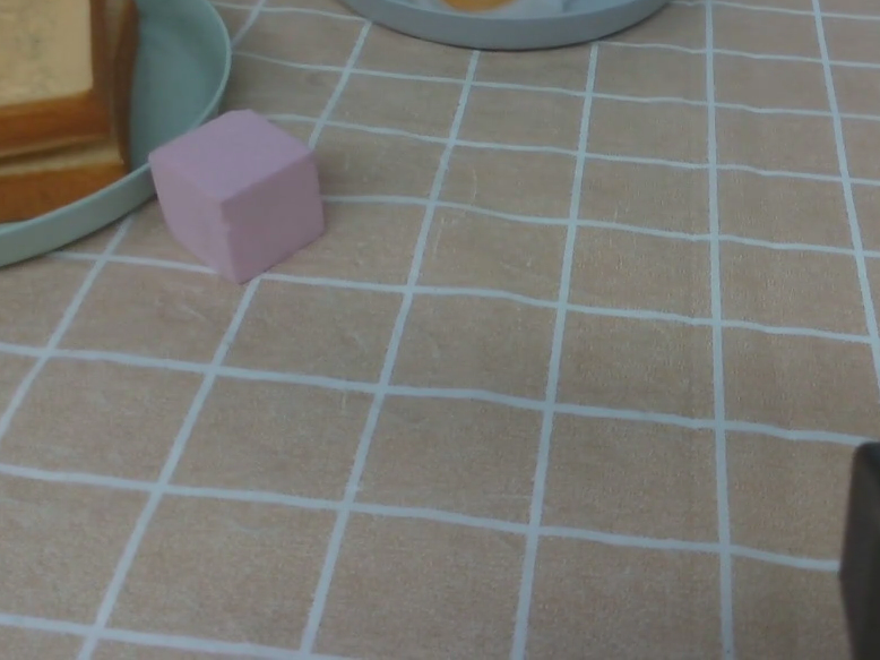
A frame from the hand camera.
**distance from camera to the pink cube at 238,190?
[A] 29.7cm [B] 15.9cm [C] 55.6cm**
[A] 29.7cm

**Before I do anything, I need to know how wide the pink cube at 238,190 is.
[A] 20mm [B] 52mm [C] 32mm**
[B] 52mm

